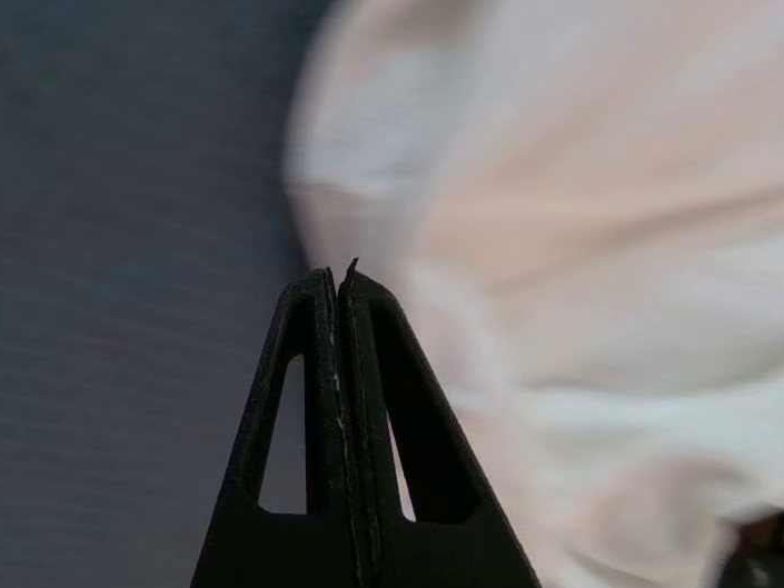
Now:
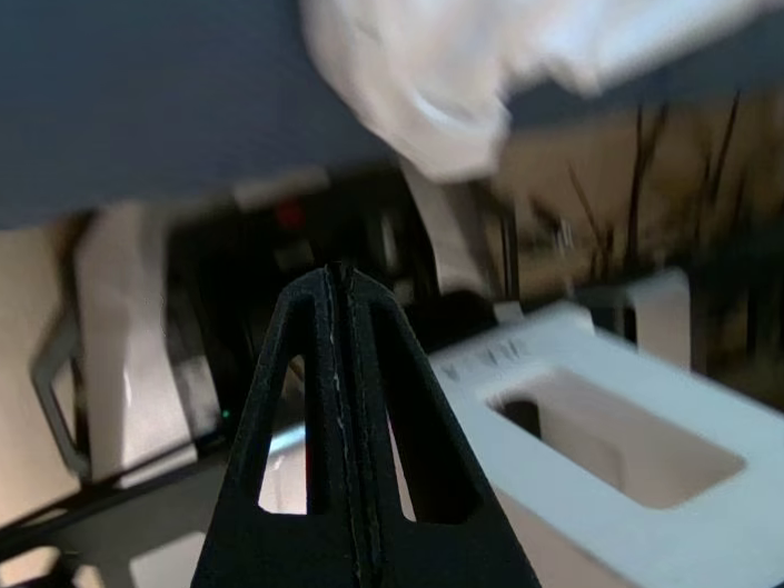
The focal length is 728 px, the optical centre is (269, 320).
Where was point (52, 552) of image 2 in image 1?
out of view
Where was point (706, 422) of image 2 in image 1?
out of view
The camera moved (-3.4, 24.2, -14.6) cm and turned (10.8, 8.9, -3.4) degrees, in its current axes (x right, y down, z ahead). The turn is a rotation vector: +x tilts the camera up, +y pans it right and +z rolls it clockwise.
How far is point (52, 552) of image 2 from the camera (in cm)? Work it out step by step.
Same point in image 1: out of view, so can't triangulate
Depth by eye ≈ 43.4 cm
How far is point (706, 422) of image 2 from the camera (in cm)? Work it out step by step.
Same point in image 1: out of view, so can't triangulate
Depth by eye ≈ 37.6 cm
